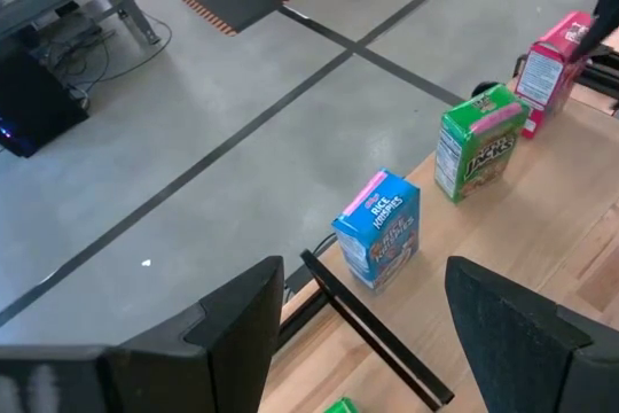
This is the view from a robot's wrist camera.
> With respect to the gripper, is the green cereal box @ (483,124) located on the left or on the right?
The green cereal box @ (483,124)? right.
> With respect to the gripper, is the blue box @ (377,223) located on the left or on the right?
The blue box @ (377,223)? right.
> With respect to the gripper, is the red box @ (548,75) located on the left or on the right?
The red box @ (548,75)? right.
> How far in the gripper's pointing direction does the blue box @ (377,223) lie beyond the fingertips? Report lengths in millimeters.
Close to 190 mm.
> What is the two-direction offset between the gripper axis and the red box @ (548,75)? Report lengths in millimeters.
The gripper should go 216 mm right and 56 mm up.
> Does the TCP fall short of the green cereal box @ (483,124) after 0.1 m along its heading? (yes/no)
Yes.
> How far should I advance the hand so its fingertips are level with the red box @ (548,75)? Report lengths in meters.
That'd be 0.324 m.
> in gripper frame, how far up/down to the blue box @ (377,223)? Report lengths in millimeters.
Move the gripper 61 mm down.
